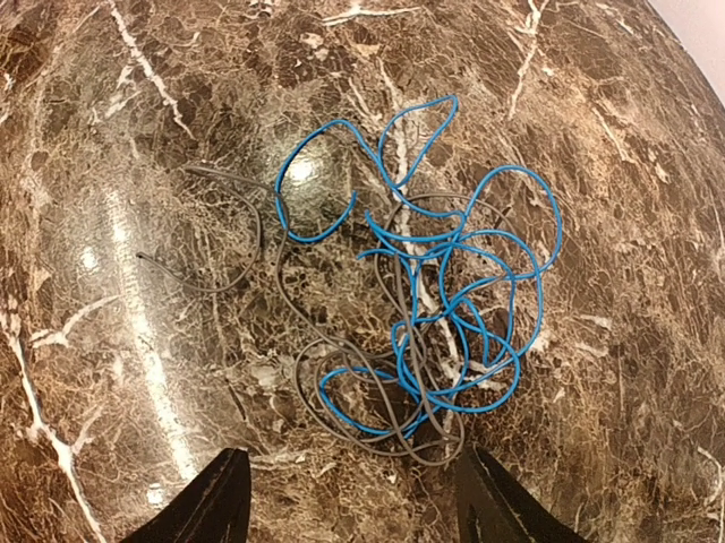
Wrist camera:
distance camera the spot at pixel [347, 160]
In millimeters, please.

198 millimeters, roughly.

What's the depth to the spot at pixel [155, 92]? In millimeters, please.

206 millimeters or so.

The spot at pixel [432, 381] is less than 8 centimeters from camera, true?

No.

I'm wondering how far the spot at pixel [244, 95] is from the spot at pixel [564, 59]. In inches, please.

That's roughly 8.8 inches.

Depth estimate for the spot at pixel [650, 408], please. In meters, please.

Its depth is about 0.175 meters.

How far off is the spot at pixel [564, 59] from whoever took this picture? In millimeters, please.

Roughly 224 millimeters.

